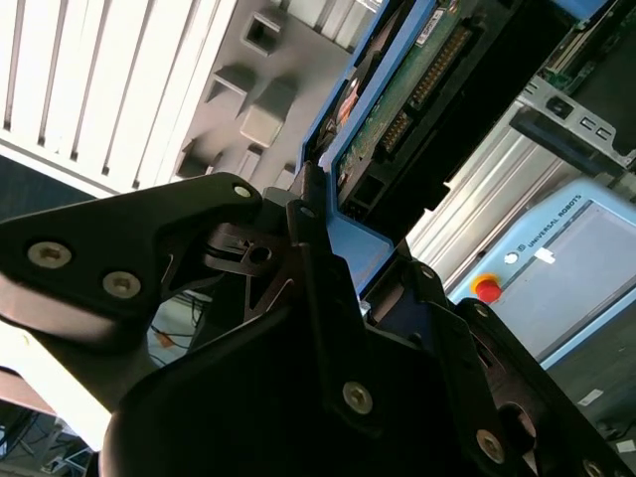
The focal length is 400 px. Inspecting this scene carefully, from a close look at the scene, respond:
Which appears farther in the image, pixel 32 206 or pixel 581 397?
pixel 581 397

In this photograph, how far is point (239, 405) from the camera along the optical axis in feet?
0.208

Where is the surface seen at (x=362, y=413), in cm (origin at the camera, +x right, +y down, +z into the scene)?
(0.8, 3.0, 6.5)

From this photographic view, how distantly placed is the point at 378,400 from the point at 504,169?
1.526ft

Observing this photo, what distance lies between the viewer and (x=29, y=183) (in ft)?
4.628

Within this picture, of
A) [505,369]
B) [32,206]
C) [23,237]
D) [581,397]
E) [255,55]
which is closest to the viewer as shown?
[23,237]

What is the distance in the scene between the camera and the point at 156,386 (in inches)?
2.38

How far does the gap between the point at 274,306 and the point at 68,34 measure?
464mm

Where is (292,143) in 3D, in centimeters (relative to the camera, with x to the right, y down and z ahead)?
(-2.8, -10.6, 45.5)

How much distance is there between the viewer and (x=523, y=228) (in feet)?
1.518

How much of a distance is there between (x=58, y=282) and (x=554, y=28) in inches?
5.16

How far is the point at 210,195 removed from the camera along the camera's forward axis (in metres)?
0.104

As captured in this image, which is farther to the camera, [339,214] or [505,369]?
[339,214]

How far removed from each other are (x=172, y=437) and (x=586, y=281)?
0.601 meters

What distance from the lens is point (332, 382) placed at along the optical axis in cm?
6.8

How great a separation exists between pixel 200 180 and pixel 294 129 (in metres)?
0.355

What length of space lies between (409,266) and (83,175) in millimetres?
499

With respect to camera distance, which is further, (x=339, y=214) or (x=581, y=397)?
(x=581, y=397)

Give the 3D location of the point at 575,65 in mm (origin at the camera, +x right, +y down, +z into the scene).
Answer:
(261, -172, 392)

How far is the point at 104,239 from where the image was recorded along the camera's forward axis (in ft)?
0.251

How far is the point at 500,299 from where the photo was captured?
528 mm

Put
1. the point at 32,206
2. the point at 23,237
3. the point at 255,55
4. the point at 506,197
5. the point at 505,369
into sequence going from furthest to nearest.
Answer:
the point at 32,206 → the point at 506,197 → the point at 255,55 → the point at 505,369 → the point at 23,237

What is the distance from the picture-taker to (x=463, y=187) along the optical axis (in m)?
0.483
